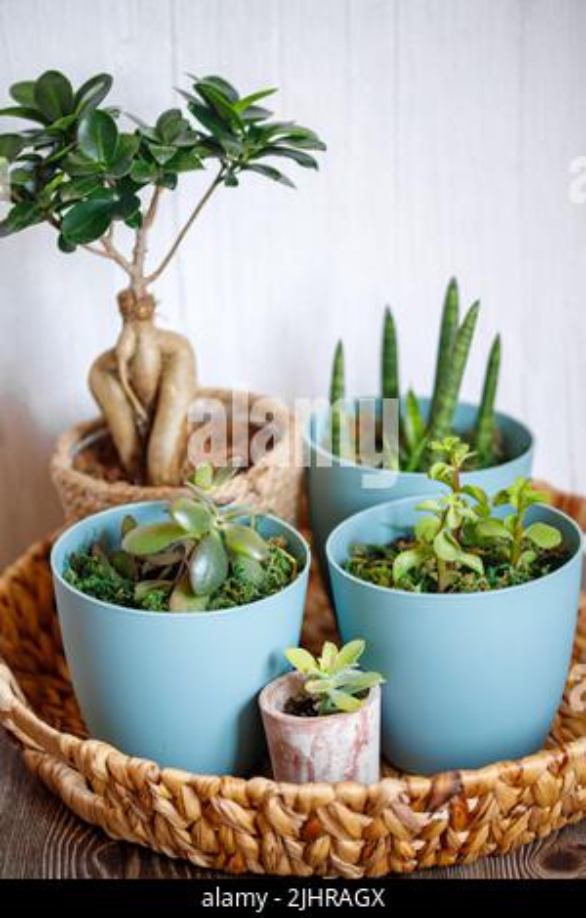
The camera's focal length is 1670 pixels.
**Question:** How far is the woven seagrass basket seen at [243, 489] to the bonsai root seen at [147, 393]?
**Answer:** 0.089 metres

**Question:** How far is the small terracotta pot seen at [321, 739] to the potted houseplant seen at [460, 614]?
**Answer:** 0.093 metres

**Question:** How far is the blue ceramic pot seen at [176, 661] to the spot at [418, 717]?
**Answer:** 0.130 metres

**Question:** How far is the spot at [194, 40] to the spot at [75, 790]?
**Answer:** 0.454 metres

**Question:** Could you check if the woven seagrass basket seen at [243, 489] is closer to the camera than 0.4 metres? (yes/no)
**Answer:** no

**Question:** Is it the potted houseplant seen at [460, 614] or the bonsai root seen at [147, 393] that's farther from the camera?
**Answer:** the bonsai root

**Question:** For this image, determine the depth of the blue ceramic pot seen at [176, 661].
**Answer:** 0.824 metres

